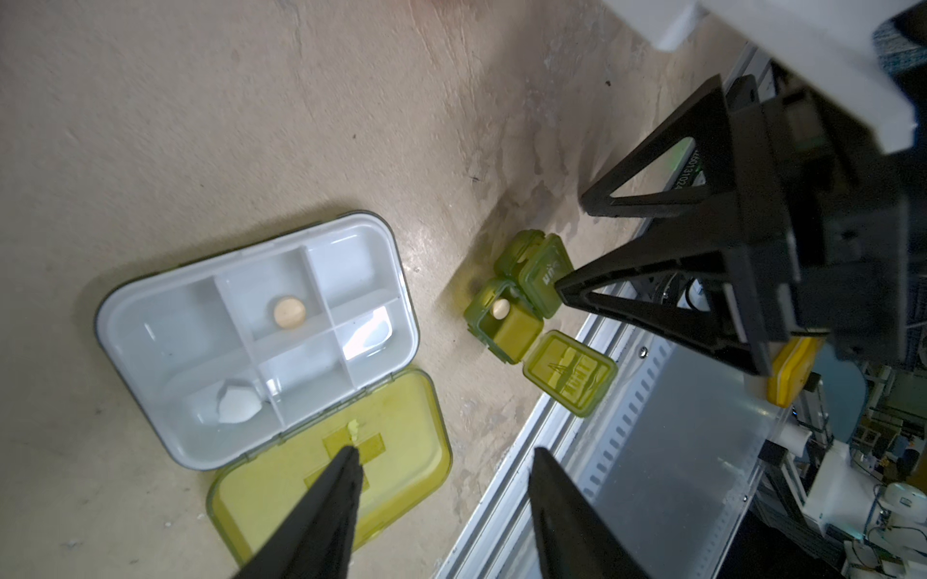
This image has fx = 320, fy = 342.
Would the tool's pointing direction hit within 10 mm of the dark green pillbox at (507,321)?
No
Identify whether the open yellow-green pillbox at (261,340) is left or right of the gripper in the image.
Left, no doubt.
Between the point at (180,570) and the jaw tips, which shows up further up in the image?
The jaw tips are further up in the image.
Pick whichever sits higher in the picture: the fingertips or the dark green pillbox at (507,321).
In the picture, the dark green pillbox at (507,321) appears higher than the fingertips.
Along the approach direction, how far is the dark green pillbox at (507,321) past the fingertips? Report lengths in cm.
The dark green pillbox at (507,321): 8.1 cm.
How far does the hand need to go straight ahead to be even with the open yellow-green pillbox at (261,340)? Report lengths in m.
Roughly 0.036 m.
